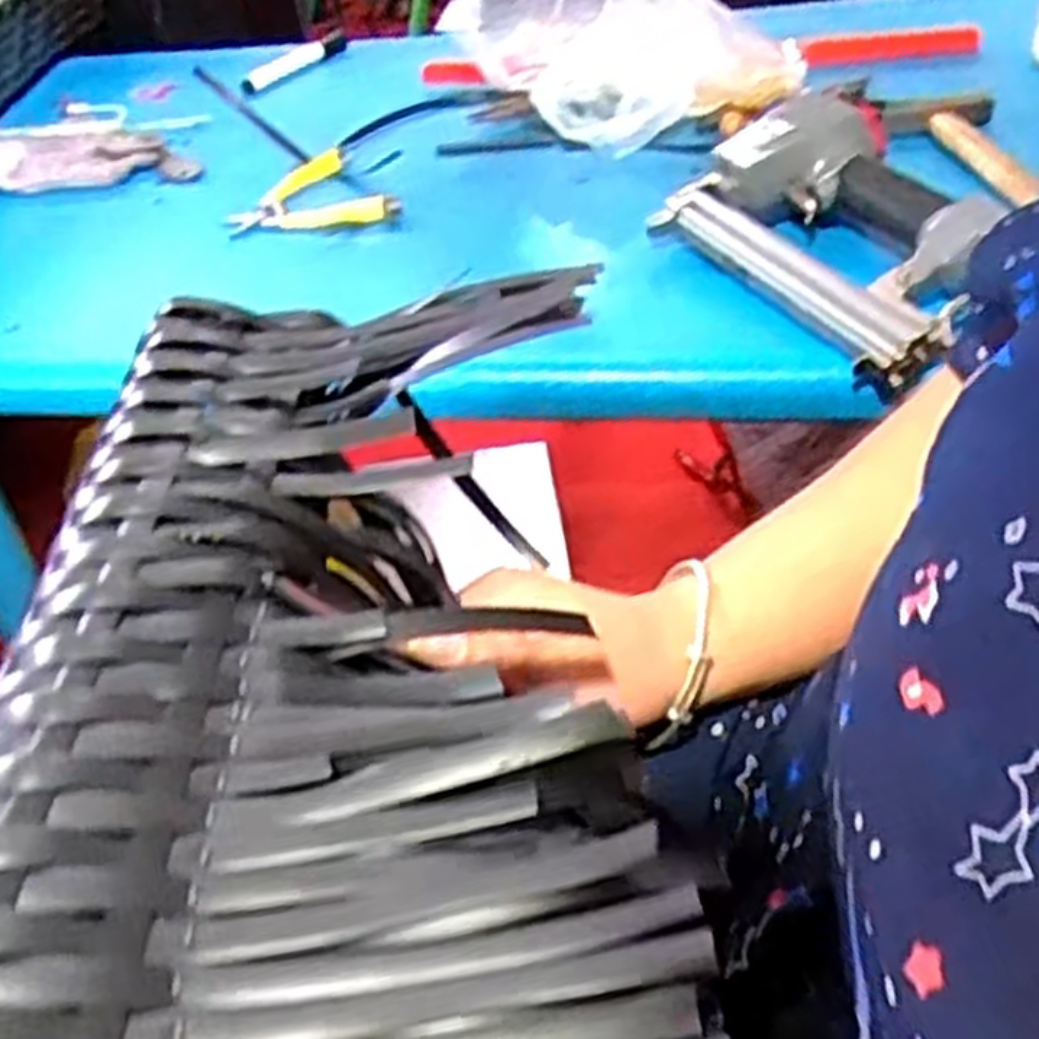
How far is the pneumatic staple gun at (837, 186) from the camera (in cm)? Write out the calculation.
Edge pixels: (712, 154), (950, 329)
Actual size parallel to the image plane ~ 18.4 cm
Size in pixels = sqrt((950 - 712)**2 + (329 - 154)**2) = 295 px
Focal length ~ 1070 px
Depth = focal length * actual size / size in pixels = 1070 * 18.4 / 295 = 66.7 cm
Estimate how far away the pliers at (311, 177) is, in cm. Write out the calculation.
Edge pixels: (227, 223), (400, 205)
Actual size parallel to the image plane ~ 13.8 cm
Size in pixels = sqrt((400 - 227)**2 + (223 - 205)**2) = 174 px
Depth = focal length * actual size / size in pixels = 1070 * 13.8 / 174 = 84.9 cm
